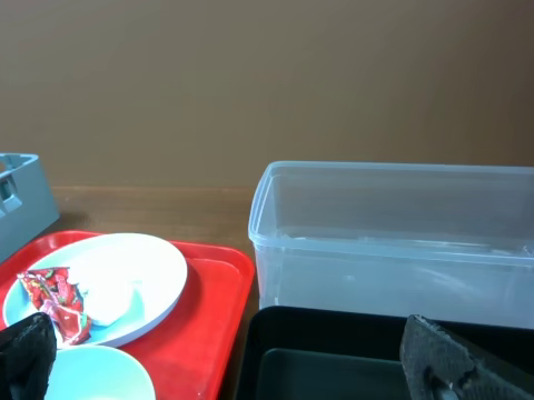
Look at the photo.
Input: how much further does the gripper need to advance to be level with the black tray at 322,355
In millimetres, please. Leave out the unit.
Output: 153
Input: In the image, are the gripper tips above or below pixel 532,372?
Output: above
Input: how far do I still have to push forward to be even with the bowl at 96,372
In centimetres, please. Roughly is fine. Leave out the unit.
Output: 11
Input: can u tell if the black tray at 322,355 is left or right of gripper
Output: right
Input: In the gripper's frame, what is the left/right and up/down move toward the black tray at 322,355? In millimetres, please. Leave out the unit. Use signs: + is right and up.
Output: [79, -177]
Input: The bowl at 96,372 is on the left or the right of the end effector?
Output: left
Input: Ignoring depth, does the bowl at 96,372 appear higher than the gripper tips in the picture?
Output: no
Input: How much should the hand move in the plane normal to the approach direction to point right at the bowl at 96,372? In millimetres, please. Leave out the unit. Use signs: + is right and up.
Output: [-97, -153]
